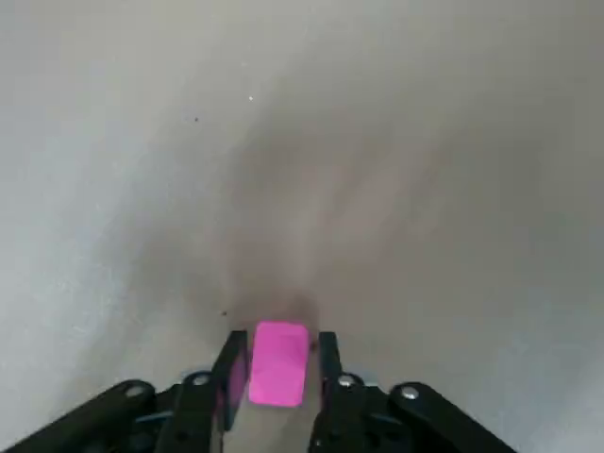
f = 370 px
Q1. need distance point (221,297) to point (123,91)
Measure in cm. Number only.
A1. 9.6

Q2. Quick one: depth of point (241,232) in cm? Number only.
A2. 15.8

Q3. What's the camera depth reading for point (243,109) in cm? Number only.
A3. 15.2

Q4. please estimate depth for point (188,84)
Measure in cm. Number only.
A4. 15.0

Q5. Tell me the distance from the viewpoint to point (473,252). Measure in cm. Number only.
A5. 16.0

